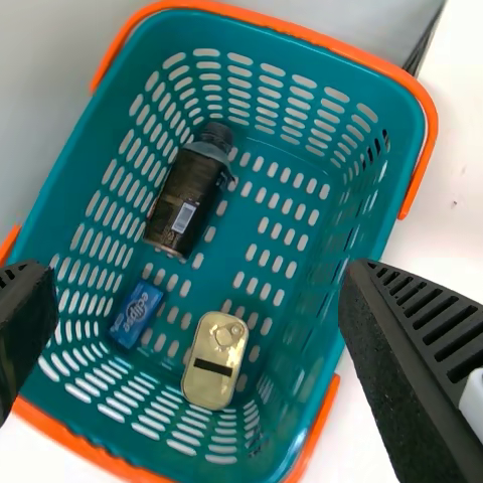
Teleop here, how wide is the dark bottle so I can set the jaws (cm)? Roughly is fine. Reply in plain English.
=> To fit around the dark bottle, the fingers should spread 6 cm.
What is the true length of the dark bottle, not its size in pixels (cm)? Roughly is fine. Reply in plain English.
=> Lengthwise, the dark bottle comes in at around 16 cm.
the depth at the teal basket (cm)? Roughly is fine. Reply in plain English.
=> The depth of the teal basket is 34 cm.
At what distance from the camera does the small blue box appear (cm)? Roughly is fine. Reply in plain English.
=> The camera is separated from the small blue box by 47 cm.
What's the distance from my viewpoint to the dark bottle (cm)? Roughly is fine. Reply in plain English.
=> The photo places the dark bottle at a depth of 44 cm.
